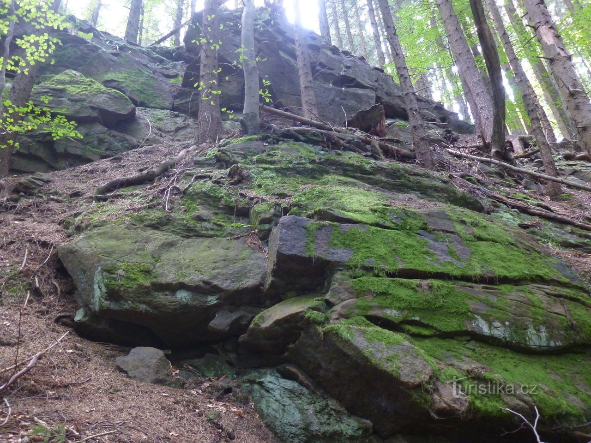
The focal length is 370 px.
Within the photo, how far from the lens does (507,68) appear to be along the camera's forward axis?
19.3 meters

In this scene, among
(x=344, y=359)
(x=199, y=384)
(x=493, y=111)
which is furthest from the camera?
(x=493, y=111)

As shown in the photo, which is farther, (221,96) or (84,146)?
(221,96)

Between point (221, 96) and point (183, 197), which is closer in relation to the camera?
point (183, 197)

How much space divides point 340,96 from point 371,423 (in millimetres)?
11406

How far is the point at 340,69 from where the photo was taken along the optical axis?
14008 millimetres

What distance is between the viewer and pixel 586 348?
395cm

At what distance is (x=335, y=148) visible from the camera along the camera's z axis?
8961mm

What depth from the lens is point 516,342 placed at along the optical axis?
3.79 metres

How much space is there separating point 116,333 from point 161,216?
1957mm

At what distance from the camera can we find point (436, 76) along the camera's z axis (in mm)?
30672

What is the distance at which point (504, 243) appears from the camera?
5188 millimetres

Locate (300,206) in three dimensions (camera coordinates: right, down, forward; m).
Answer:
(0.07, -0.22, 5.55)

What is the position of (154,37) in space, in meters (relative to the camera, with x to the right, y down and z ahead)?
(-12.57, -16.45, 33.19)

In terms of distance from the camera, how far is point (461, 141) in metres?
13.7

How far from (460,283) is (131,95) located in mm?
11868

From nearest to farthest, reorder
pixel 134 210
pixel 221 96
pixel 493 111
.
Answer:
pixel 134 210, pixel 493 111, pixel 221 96

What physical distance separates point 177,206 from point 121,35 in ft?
108

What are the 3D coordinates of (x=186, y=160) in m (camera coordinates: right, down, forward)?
(-2.37, -1.33, 8.05)

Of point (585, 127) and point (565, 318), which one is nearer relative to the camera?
point (565, 318)

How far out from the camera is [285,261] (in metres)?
4.39

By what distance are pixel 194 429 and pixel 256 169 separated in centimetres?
468

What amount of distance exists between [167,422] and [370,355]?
6.51ft
